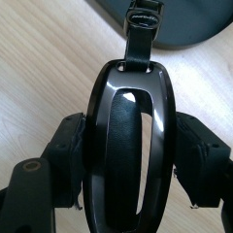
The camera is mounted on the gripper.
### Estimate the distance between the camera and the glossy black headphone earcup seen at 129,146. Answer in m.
0.091 m.

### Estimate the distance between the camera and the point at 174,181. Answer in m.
0.264 m.

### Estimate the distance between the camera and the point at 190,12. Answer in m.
0.242 m.

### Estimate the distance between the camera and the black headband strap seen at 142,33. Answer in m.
0.088 m.

